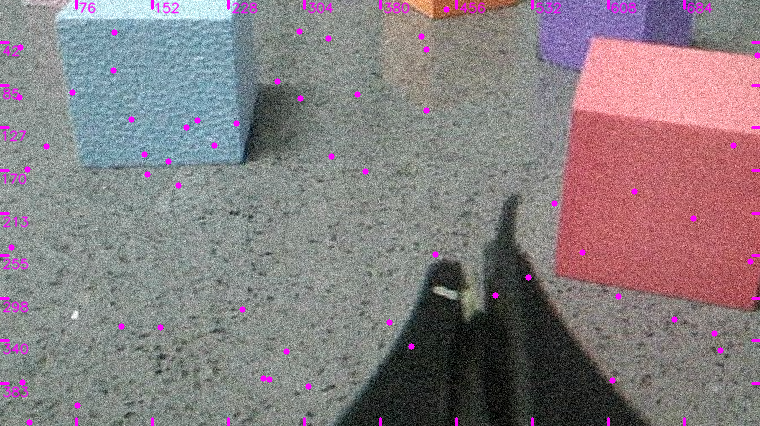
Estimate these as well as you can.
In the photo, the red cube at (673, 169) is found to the right of the gripper.
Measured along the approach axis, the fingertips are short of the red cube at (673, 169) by 4.7 inches.
